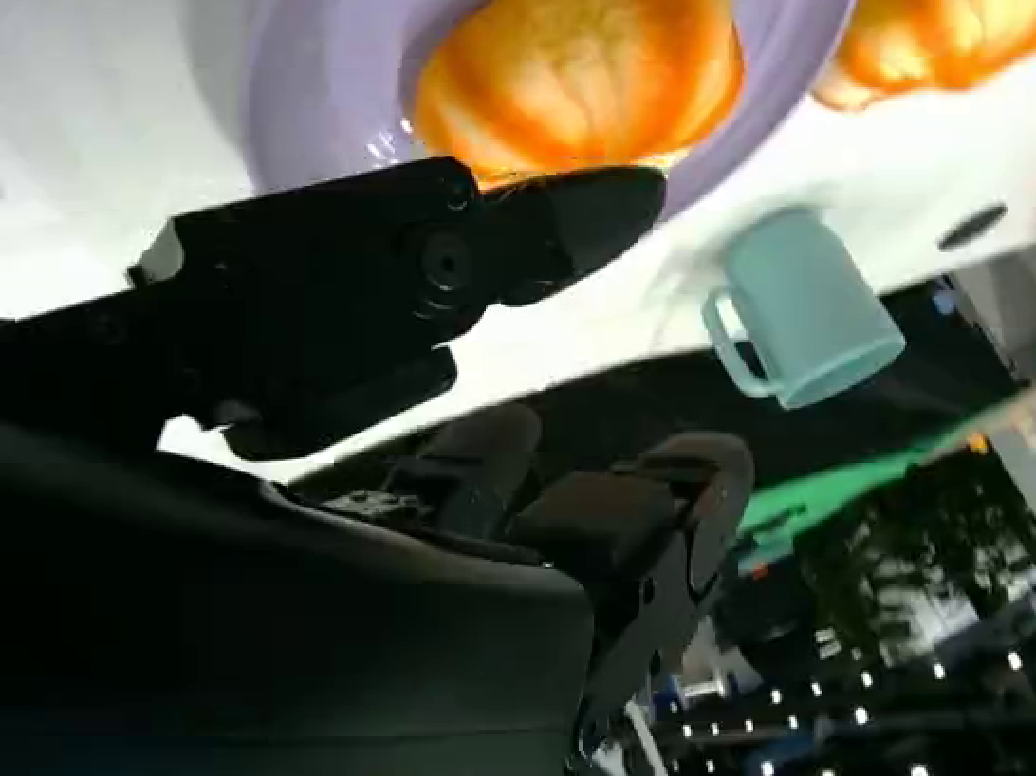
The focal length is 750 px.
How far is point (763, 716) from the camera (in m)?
4.529
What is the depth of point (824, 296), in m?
0.403
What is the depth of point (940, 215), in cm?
53.1
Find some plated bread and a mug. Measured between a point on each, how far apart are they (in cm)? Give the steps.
Plated bread: pixel (579, 54), depth ≈ 19.3 cm
Mug: pixel (807, 325), depth ≈ 40.0 cm
Gap across the image ≈ 12.4 cm
Depth gap = 40.0 - 19.3 = 20.7 cm
Straight-line distance = sqrt(gap across the image^2 + depth gap^2) = sqrt(12.4^2 + 20.7^2) = 24.1 cm
